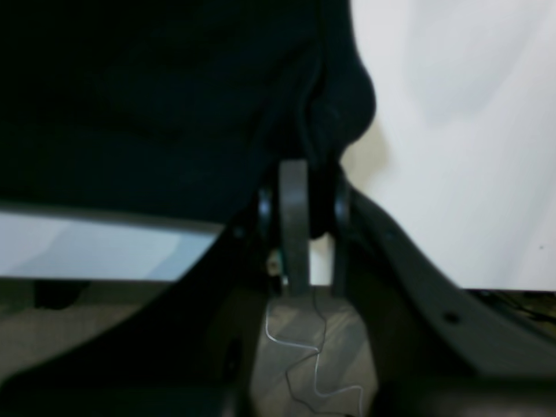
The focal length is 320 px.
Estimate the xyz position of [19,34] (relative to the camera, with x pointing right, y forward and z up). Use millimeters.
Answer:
(-82, 110, 56)

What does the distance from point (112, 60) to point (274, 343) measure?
111.0cm

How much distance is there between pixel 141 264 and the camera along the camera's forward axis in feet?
0.481

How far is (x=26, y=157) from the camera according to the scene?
0.402 ft

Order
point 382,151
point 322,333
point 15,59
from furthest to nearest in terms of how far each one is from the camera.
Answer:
point 322,333 → point 382,151 → point 15,59

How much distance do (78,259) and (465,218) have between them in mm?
194

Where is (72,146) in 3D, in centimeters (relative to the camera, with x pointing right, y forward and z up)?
(-7.3, 12.3, 2.2)

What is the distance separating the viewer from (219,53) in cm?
12.0

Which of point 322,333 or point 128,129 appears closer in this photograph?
point 128,129

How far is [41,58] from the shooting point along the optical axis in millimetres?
113

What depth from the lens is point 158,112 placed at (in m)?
0.124

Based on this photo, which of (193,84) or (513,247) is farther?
(513,247)

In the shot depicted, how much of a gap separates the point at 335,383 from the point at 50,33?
4.503 ft

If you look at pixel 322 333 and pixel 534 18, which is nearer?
pixel 534 18

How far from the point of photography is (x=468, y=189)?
166 millimetres

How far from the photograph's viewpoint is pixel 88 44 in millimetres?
114

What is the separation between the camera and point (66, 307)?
35.52 inches

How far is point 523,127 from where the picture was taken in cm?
16.2

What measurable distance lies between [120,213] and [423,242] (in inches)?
5.84

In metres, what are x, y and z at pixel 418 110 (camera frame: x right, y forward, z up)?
(0.068, 0.146, 0.047)

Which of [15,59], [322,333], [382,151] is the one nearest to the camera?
[15,59]

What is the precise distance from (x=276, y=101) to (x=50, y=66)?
76mm

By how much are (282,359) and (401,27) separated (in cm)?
117.0
